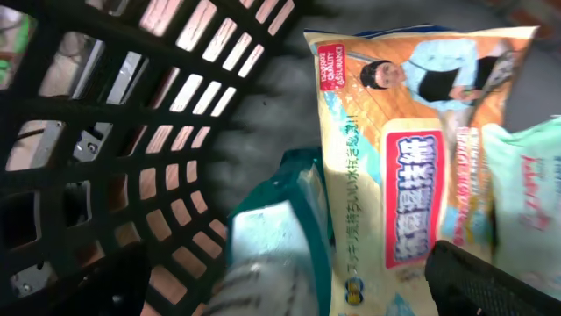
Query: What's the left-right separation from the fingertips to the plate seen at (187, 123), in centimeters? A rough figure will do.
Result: I can't find the plate in this picture.
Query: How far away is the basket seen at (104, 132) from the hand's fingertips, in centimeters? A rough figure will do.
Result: 10 cm.
